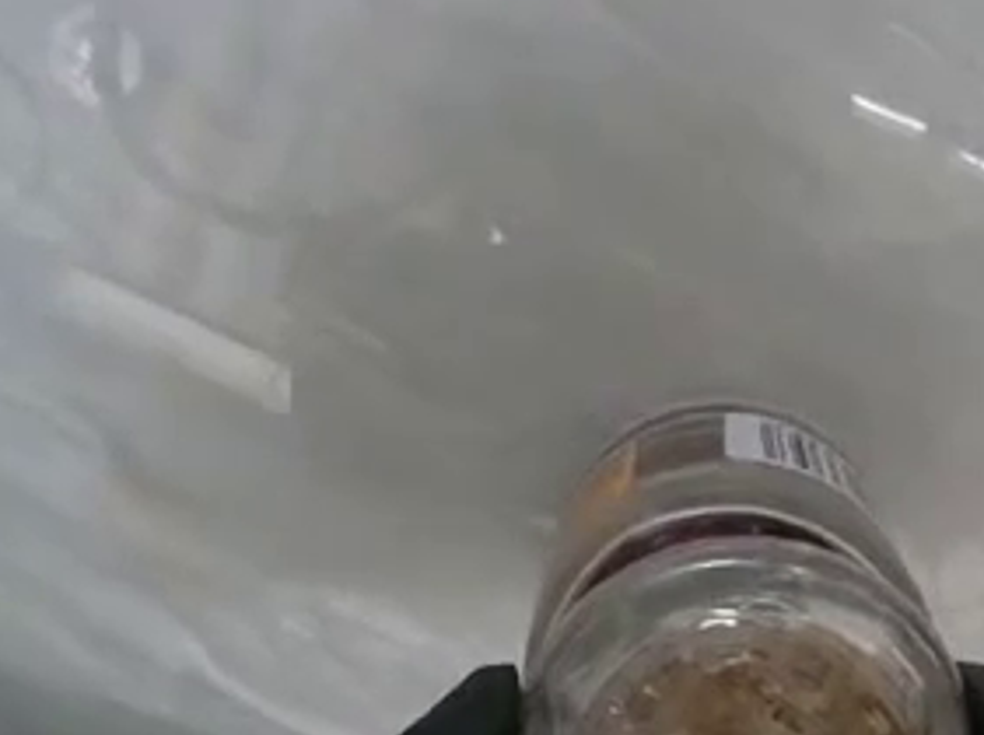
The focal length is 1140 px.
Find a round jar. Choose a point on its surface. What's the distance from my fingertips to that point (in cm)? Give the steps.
Where the fingertips would meet: at (761, 731), depth ≈ 10.9 cm
Round jar: at (744, 719), depth ≈ 9.4 cm
Forward = object depth - fingertip depth = 9.4 - 10.9 = -1.5 cm
Right of the fingertips ≈ -0.3 cm
Down from the fingertips ≈ -0.4 cm
Straight-line distance = √(forward² + right² + down²) = √((-1.5)² + (-0.3)² + (-0.4)²) = 1.6 cm
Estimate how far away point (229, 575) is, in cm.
15.2
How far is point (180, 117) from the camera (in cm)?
13.3
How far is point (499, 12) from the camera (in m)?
0.129
